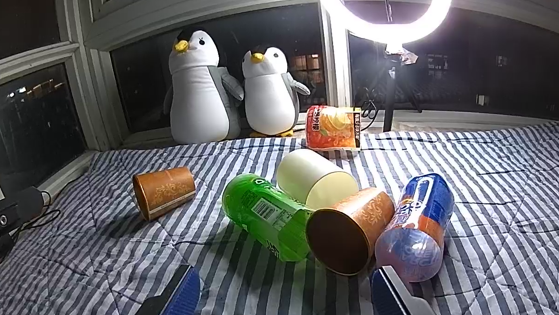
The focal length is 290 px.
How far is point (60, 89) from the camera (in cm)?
62.6
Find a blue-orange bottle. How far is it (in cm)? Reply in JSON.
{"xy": [411, 245], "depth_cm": 23.0}
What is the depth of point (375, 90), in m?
0.60
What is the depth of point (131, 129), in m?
0.84
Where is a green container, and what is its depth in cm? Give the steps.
Position in the image: (254, 203)
Endpoints: (255, 238), (284, 194)
Apparent size = √((284 - 255)² + (238 - 194)²) = 53 px
Real size ≈ 5.7 cm
Depth = focal length × real size / apparent size = 290 × 5.7 / 53 = 31.2 cm
